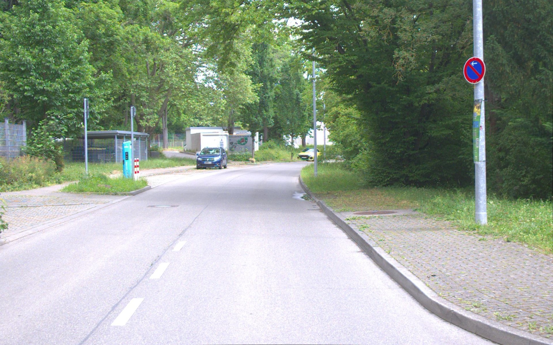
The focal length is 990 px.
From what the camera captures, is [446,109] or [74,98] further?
[74,98]

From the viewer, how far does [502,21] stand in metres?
19.2

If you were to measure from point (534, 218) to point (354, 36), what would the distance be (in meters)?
15.7

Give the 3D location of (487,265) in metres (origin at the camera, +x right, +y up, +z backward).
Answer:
(2.50, -1.13, -11.60)

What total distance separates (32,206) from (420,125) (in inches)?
470

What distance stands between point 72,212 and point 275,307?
14366 mm

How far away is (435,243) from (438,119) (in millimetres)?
17634

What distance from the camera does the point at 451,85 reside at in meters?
24.9

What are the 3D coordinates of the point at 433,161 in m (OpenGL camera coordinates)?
(5.04, 0.25, -31.30)

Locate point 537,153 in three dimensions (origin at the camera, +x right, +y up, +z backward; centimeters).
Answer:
(614, 36, -2307)

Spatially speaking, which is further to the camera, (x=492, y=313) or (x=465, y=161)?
(x=465, y=161)

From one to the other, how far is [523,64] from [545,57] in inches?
19.8

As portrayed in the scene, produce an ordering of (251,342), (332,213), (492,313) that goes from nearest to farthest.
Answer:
1. (251,342)
2. (492,313)
3. (332,213)

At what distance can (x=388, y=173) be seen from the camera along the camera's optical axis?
31730mm

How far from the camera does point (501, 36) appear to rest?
1986 cm

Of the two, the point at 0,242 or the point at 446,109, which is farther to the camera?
the point at 446,109

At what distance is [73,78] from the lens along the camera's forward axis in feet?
125

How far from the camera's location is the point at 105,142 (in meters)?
75.5

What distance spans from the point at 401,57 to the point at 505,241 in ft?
52.0

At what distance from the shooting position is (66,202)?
26.2m

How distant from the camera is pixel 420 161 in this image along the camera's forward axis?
1239 inches

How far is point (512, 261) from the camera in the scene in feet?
38.7

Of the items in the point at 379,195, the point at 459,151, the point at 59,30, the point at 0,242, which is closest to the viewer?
the point at 0,242
